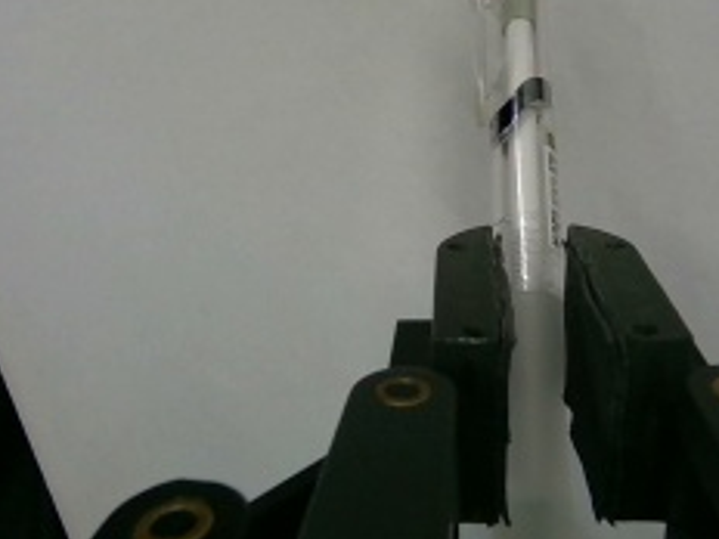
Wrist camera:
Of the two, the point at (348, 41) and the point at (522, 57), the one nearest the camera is the point at (522, 57).
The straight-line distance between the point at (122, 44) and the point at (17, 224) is 58 mm.
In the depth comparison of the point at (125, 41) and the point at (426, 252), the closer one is the point at (426, 252).
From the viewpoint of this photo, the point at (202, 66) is 190 mm away.
